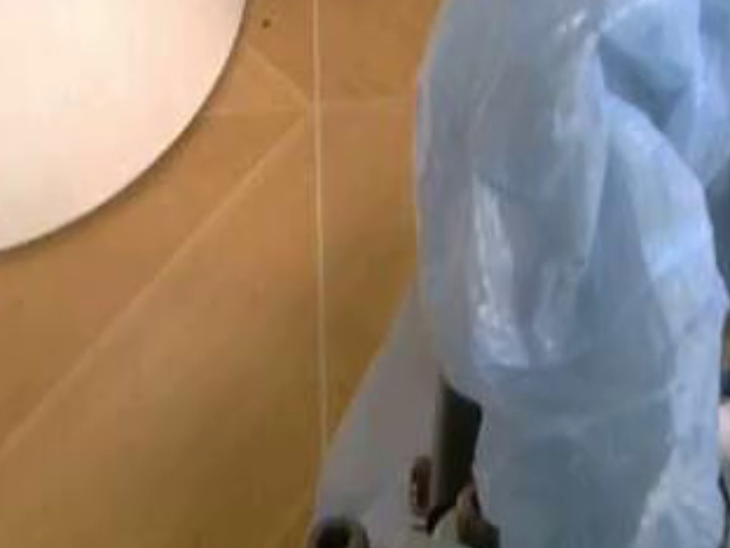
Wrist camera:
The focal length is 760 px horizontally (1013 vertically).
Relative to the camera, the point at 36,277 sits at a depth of 48.4 cm.
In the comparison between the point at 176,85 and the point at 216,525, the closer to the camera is the point at 216,525.
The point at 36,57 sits 41.0 cm from the camera.
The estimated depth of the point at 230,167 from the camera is 50.9 cm.
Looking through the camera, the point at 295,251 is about 48.1 cm away.
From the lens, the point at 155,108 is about 48.3 cm away.
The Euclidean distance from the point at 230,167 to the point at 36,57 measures 12.9 cm.
